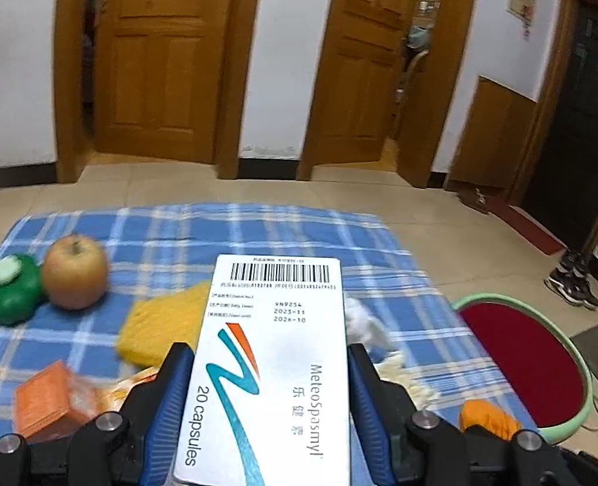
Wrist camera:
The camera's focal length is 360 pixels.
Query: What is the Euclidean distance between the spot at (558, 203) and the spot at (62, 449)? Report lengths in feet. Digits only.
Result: 10.2
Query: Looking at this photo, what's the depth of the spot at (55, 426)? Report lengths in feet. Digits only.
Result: 0.5
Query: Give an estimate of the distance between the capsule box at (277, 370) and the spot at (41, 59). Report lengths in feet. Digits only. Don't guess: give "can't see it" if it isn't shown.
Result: 6.2
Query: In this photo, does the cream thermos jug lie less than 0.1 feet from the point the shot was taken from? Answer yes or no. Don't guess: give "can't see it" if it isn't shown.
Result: can't see it
